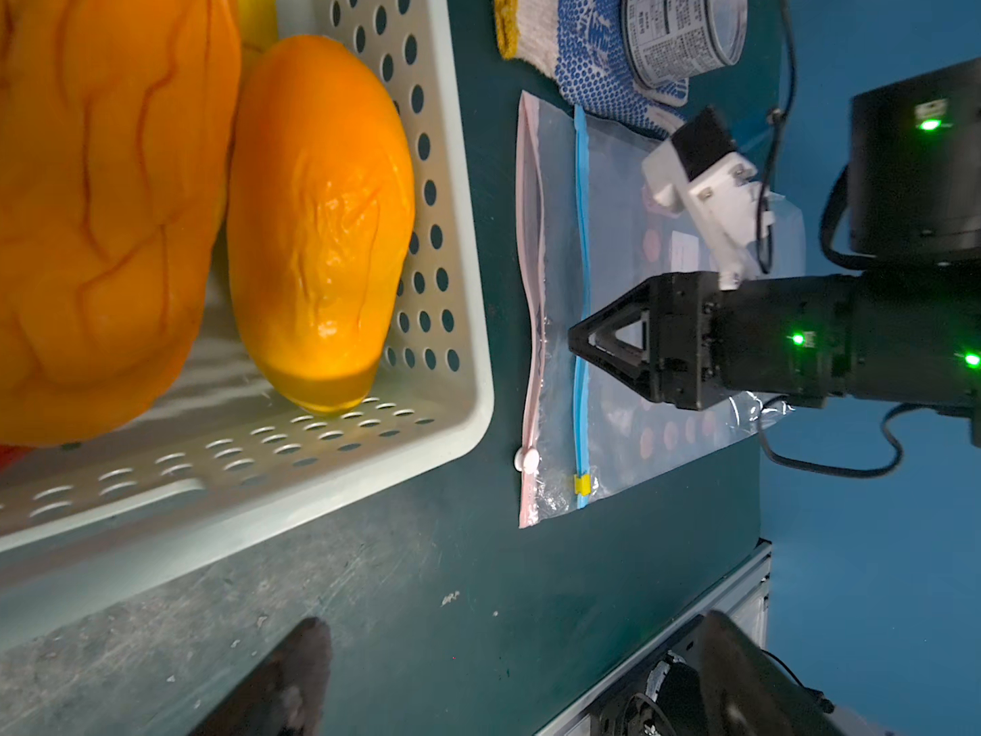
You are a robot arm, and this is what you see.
Operator: After spinning the image half a turn, is the tin can at pixel 685,2 on the right-hand side?
Robot: No
Operator: Seen through the front of a slide of this image, which side holds the tin can at pixel 685,2, left or right?
Robot: Right
